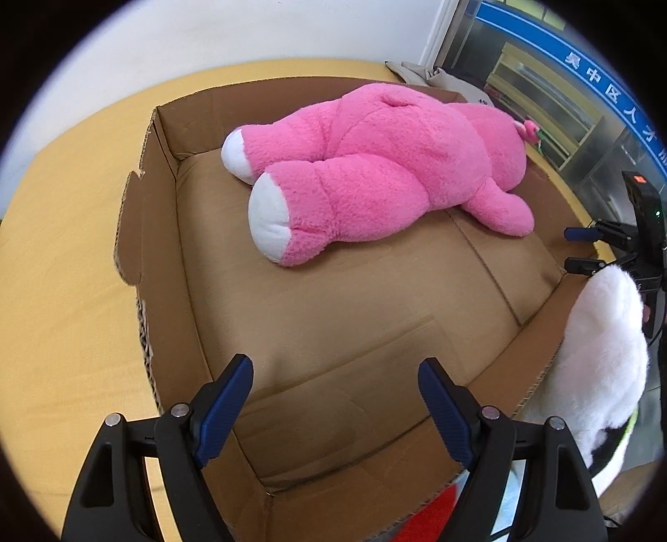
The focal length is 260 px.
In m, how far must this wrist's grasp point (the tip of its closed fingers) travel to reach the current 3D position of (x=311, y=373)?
0.043

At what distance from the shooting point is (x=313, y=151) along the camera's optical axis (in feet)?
0.610

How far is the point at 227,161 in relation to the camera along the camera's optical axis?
0.189m

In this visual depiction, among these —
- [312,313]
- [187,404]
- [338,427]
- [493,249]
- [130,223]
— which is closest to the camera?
[187,404]

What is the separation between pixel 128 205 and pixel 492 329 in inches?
11.40

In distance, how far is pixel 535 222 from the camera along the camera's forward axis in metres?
0.287

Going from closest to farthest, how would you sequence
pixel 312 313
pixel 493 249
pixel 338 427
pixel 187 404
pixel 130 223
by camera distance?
pixel 187 404, pixel 130 223, pixel 338 427, pixel 312 313, pixel 493 249

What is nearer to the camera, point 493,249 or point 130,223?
point 130,223

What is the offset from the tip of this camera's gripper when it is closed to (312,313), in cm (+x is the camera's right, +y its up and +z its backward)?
(-1.5, 1.6, -5.2)

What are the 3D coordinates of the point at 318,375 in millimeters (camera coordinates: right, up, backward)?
(-10, -59, -164)

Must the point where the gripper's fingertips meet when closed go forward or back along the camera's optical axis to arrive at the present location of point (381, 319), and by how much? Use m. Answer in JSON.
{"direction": "forward", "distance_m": 0.059}

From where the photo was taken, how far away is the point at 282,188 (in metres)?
0.153

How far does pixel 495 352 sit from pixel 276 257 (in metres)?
0.201

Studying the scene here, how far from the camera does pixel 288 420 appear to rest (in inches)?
5.83

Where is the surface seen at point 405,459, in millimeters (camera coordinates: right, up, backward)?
(41, -98, -118)

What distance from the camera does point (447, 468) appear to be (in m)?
0.089

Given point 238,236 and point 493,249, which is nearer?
point 238,236

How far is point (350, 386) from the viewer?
164 mm

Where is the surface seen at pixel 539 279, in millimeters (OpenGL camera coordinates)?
(258, 11, -246)

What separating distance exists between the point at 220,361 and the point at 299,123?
20.0 cm

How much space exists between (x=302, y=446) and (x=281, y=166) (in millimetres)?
191

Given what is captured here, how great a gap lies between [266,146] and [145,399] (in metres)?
0.217

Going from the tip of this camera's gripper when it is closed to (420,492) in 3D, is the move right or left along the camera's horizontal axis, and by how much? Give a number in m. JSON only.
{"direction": "right", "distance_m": 0.038}

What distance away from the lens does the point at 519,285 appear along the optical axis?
0.232 m

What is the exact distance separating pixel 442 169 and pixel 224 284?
0.191 metres

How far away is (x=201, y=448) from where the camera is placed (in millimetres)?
59

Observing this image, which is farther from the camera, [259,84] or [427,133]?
[259,84]
